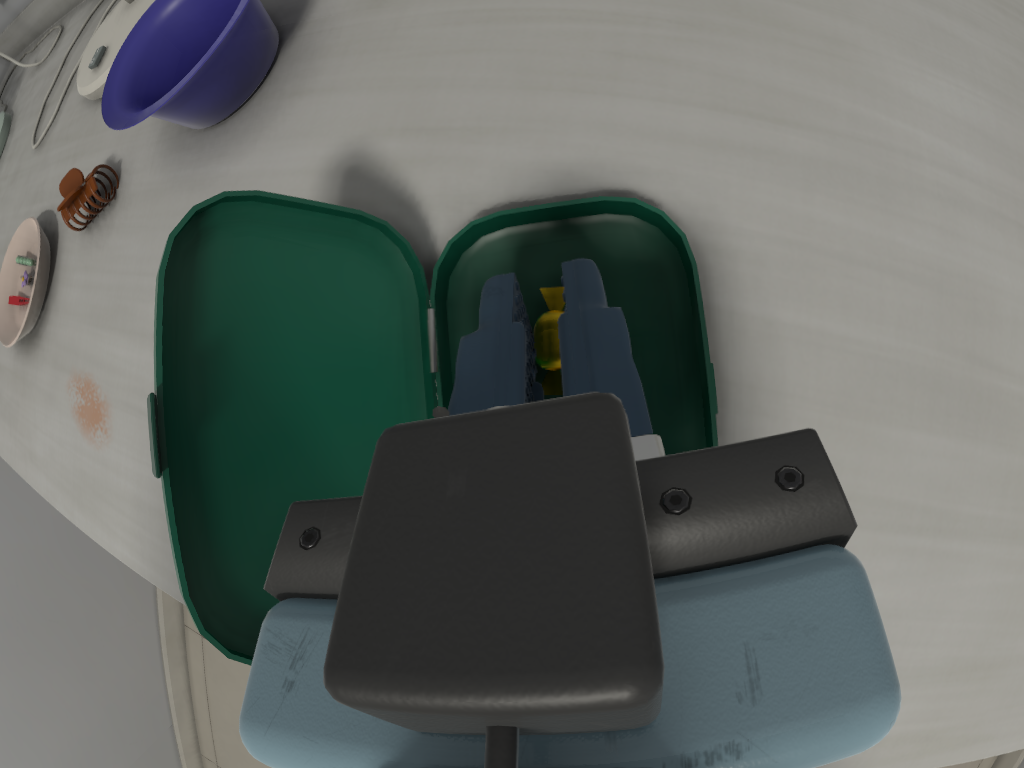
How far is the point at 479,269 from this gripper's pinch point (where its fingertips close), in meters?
0.052

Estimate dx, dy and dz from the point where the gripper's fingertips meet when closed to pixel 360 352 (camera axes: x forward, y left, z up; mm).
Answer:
(12, 65, -15)

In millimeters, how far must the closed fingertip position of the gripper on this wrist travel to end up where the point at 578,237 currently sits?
48

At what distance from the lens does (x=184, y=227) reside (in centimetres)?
11.8

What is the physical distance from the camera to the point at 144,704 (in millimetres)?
951

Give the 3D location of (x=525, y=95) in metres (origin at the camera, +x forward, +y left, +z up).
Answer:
(0.197, -0.006, 0.132)

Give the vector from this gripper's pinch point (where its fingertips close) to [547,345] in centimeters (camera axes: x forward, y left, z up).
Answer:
(0.1, 0.0, -1.4)

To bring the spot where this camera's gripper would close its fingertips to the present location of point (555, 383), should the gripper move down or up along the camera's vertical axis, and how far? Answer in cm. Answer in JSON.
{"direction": "down", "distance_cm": 2.6}

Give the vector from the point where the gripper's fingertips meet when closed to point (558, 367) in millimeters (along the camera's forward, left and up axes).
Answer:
(2, -4, -21)

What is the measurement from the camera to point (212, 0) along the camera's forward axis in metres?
0.209

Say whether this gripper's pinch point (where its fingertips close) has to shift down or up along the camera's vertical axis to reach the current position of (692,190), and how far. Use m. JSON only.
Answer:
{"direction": "up", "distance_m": 0.054}

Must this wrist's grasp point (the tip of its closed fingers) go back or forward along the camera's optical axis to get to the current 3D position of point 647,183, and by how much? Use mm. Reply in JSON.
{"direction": "forward", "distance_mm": 29}

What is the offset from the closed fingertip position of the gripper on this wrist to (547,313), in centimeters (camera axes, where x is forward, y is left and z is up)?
(0.3, 0.0, -0.3)

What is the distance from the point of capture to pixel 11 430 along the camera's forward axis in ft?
0.961

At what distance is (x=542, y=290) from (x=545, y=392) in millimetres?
35

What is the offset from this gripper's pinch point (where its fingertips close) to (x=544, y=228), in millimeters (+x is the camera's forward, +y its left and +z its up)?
(35, -2, 37)

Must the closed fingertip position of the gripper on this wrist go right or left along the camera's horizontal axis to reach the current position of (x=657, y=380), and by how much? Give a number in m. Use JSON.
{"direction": "right", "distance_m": 0.044}

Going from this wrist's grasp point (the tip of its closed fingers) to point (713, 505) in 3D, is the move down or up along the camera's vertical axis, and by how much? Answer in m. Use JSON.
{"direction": "down", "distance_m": 0.043}
